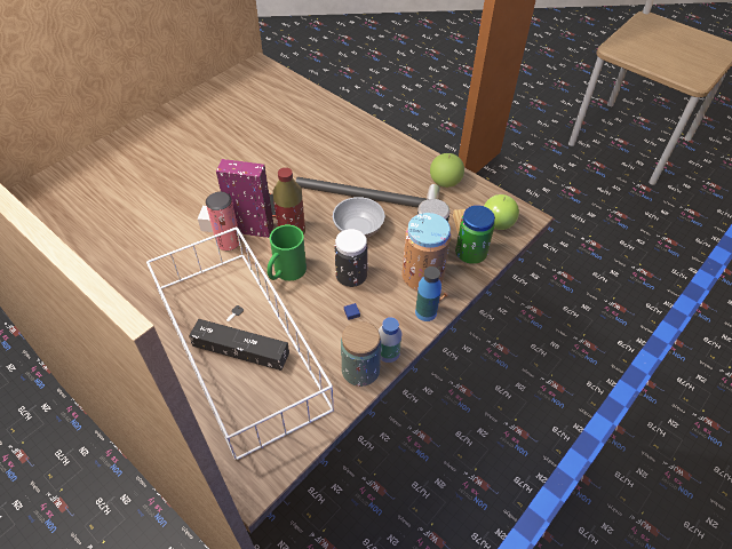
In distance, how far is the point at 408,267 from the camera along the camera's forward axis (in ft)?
4.105

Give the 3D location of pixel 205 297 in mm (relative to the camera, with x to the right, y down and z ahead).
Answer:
(-331, 48, 1276)

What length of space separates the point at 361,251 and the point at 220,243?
1.074ft

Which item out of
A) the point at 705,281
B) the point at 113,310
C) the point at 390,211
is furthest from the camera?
the point at 390,211

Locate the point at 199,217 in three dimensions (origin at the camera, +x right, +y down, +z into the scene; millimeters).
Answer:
(-365, -124, 1361)

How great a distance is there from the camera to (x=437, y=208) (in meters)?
1.274

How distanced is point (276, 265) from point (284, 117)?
54.4 cm

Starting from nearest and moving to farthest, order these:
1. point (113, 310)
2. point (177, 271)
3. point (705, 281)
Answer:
point (113, 310)
point (705, 281)
point (177, 271)

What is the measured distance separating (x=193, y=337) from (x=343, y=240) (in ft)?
1.121

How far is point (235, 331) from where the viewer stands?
3.874ft

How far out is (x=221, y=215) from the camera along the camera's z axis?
1.267 meters

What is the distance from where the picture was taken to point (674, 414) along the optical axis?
1948mm

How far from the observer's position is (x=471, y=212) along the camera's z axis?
1.276m

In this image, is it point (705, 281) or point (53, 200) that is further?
point (53, 200)

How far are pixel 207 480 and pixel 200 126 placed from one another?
1.101 meters

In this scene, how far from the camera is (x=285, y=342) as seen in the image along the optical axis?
1.166m

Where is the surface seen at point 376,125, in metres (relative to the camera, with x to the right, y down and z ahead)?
(0.029, -0.393, 1.635)

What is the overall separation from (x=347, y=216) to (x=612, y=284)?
1.286 m

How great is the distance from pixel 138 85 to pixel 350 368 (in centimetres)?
98.2

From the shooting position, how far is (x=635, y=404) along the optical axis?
1.968 metres

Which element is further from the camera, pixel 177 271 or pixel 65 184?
pixel 65 184

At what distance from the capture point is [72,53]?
140.9cm

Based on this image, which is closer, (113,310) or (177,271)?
(113,310)
